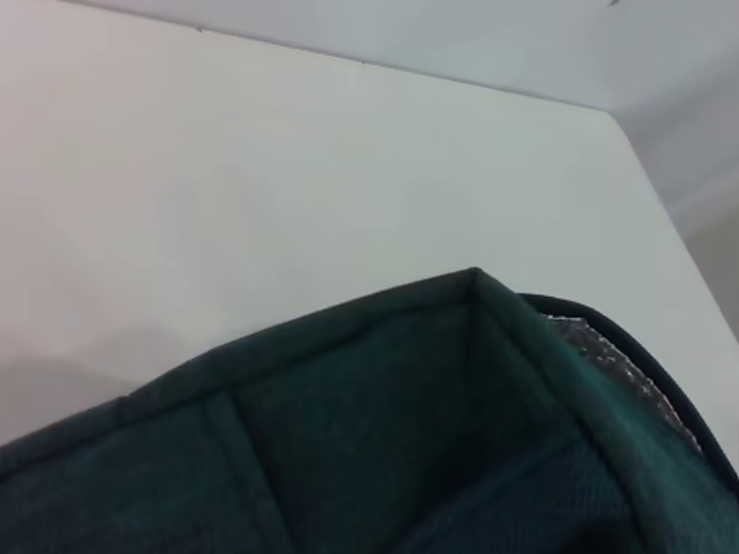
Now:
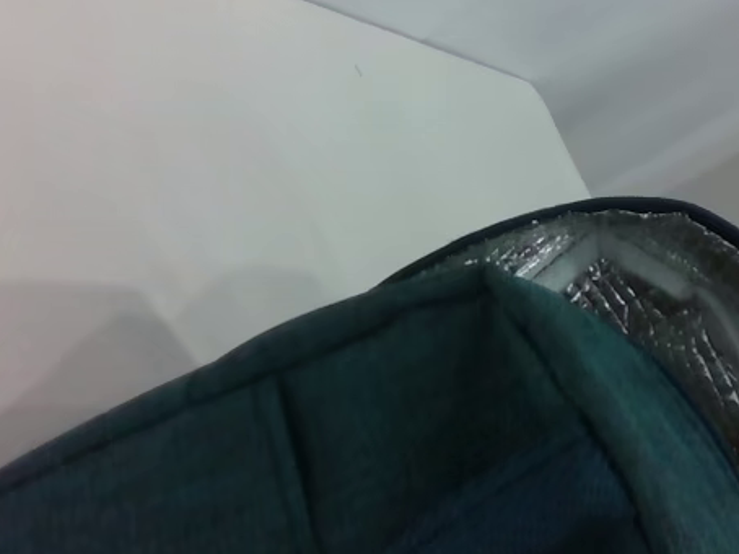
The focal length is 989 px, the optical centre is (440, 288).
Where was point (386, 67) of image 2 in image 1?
[464, 116]
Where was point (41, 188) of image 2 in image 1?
[157, 275]
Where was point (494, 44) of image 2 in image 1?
[568, 81]
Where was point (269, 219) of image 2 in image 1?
[356, 279]
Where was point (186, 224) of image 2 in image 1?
[282, 293]
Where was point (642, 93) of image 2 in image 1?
[722, 110]
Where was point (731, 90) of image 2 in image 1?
out of view
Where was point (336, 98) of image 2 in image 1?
[416, 154]
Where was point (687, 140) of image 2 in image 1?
out of view
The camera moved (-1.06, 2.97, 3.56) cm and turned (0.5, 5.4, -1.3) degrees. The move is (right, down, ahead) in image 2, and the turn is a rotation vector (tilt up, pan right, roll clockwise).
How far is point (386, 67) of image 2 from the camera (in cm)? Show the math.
Same point in image 1: (464, 116)
Lens distortion: small
With the camera's turn undone = (464, 116) rotated by (-0.5, -5.4, 1.3) degrees = (375, 124)
Shift in y = 124 - 67 = 57 px
Pixels from centre = 124 - 288 = -164 px
Depth = (focal length * move down - pixels from centre * move ahead) / shift = (989 * 2.97 - (-164) * 3.56) / 57 = (2937.33 - (-583.84)) / 57 = 3521.17 / 57 = 61.8 cm
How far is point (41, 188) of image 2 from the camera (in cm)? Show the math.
Same point in image 1: (157, 275)
Lens distortion: small
With the camera's turn undone = (157, 275) rotated by (-0.5, -5.4, 1.3) degrees = (53, 276)
Shift in y = 276 - 188 = 88 px
Pixels from centre = 276 - 288 = -12 px
Depth = (focal length * move down - pixels from centre * move ahead) / shift = (989 * 2.97 - (-12) * 3.56) / 88 = (2937.33 - (-42.72)) / 88 = 2980.05 / 88 = 33.9 cm
